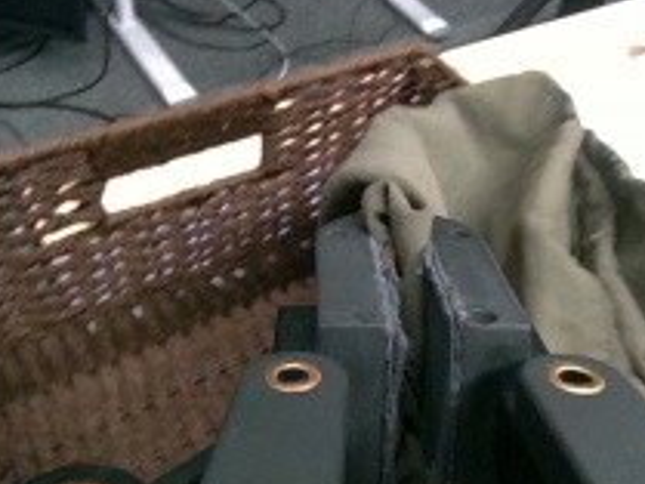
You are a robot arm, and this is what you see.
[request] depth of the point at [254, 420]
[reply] 0.06 meters
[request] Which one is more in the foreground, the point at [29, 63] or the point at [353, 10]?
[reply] the point at [29, 63]
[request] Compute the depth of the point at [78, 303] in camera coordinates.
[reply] 0.34 meters
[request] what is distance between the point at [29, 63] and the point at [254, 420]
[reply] 1.73 meters
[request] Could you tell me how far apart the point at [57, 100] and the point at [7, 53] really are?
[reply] 0.22 meters
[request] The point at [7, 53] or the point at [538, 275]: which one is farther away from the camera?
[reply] the point at [7, 53]
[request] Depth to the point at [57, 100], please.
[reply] 1.51 meters
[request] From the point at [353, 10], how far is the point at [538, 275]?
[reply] 1.83 meters
